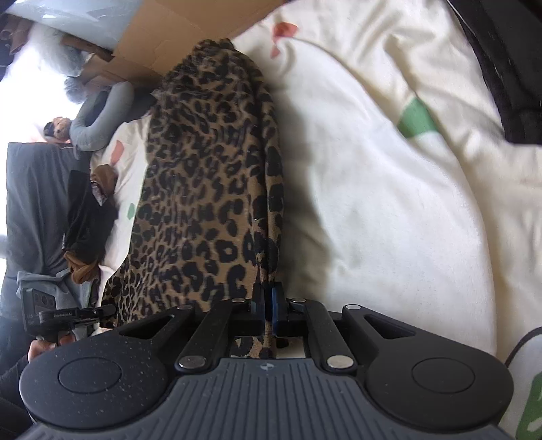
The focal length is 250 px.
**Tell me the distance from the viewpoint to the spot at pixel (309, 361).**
5.9 centimeters

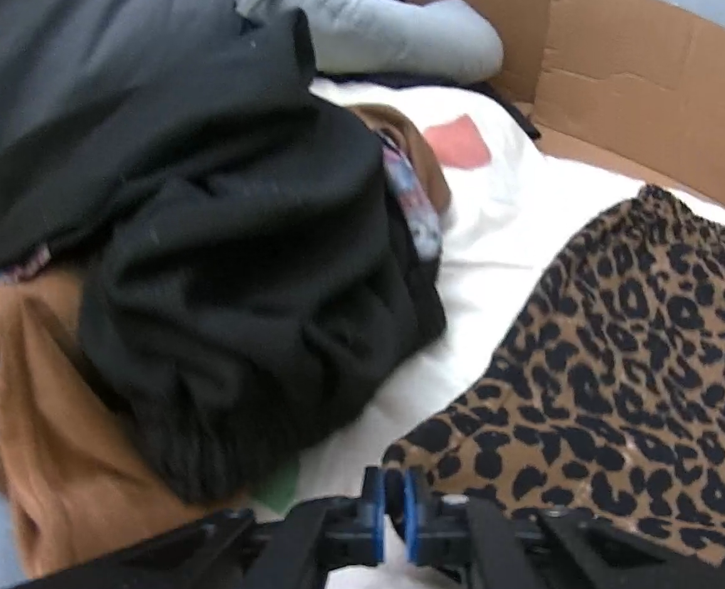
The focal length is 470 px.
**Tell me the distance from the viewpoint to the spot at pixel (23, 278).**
17.6 centimeters

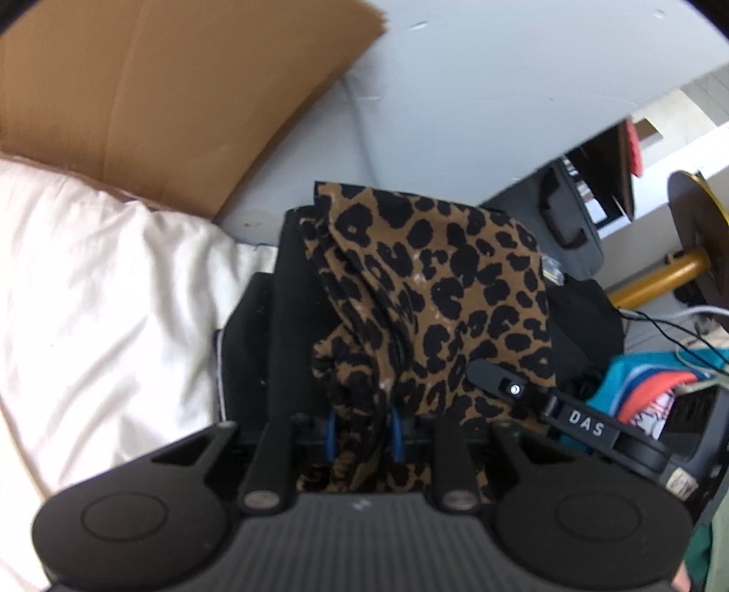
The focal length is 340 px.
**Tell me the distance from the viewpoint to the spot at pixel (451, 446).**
8.4 centimeters

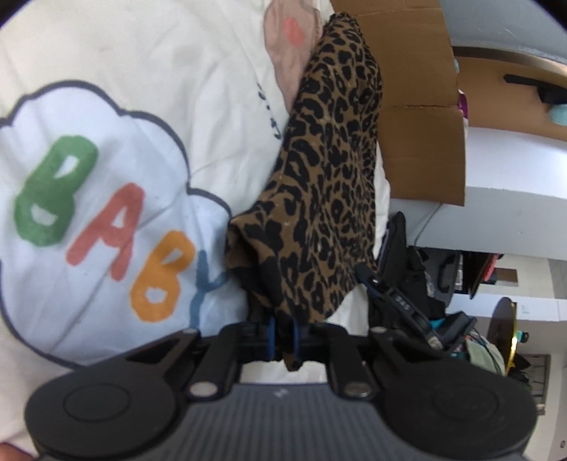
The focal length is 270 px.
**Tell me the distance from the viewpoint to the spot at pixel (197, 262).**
12.9 centimeters

